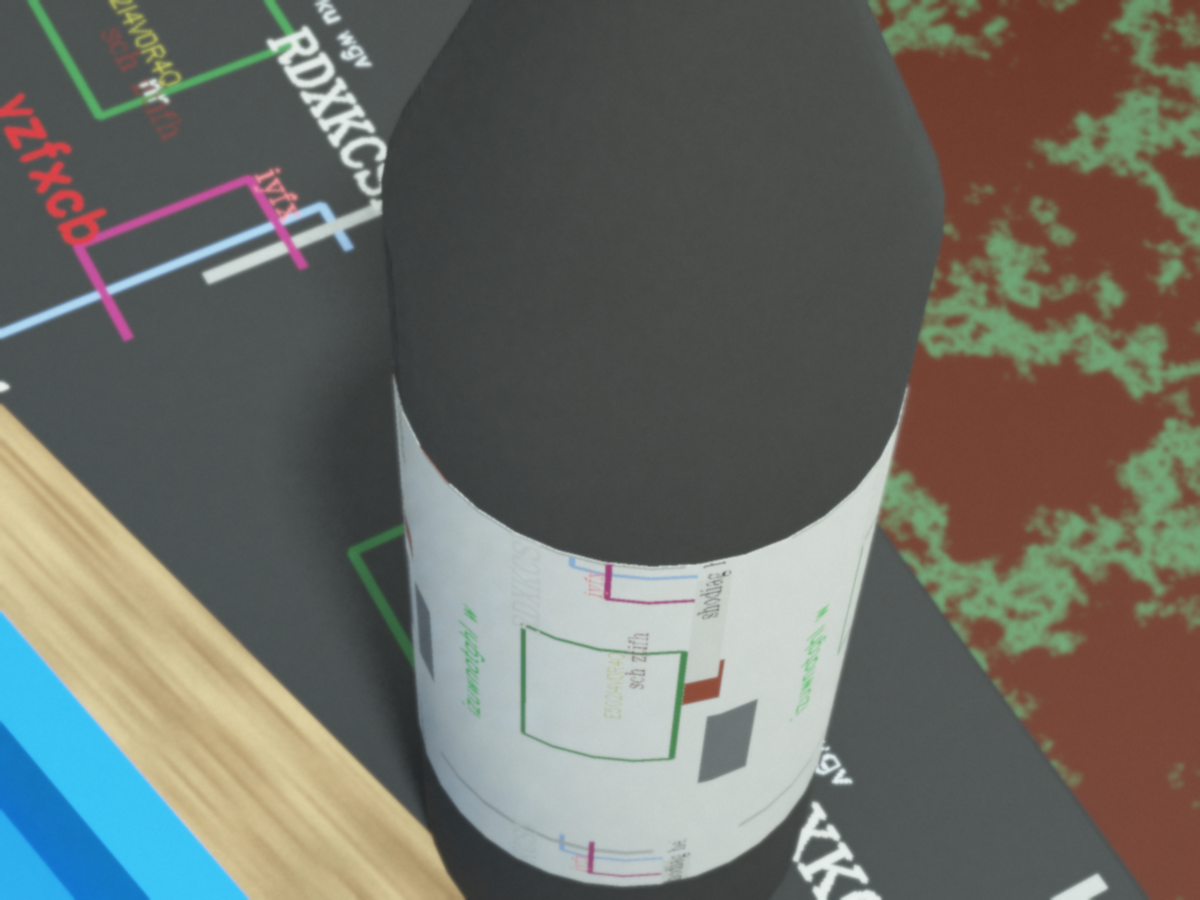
**depth from camera for the surface at [614, 734]
Reply in plain English.**
I'd estimate 14.6 inches.

**Which of these is closer to the viewer: the surface at [832, 418] or the surface at [1148, 383]? Reply in plain English.**
That would be the surface at [832, 418].

**Give me the direct distance from the surface at [832, 418] to the surface at [603, 720]. Reply in plain English.**
It comes to 3.1 inches.

**which is nearer, the surface at [839, 727] or the surface at [689, 610]
Reply in plain English.**
The surface at [689, 610], I think.

